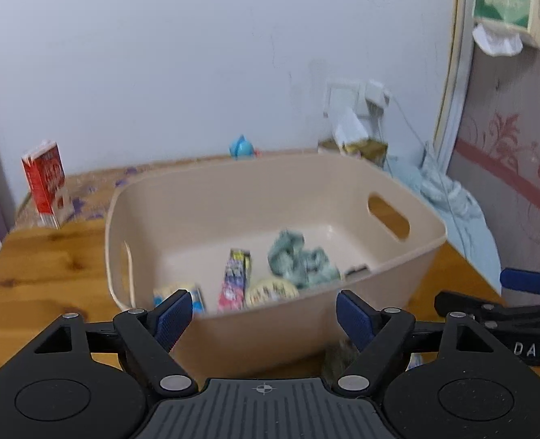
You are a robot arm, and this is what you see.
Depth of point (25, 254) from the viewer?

34.6 cm

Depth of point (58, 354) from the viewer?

6.0 cm

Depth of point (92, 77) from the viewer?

47.7 cm

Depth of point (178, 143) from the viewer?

61.6 cm

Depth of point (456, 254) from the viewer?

40.3 cm

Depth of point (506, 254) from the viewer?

61.0 cm

